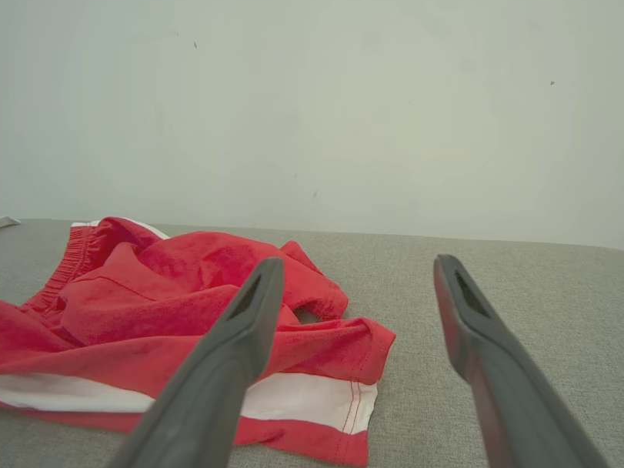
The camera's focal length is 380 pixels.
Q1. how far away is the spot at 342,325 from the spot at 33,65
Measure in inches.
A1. 31.9 in

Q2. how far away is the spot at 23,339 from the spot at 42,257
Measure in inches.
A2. 9.1 in

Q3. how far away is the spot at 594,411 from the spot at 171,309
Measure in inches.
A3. 11.6 in

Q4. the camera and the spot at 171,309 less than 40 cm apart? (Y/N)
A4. Y

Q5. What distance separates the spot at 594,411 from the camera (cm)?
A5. 21.8 cm

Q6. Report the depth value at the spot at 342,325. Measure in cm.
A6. 23.5 cm

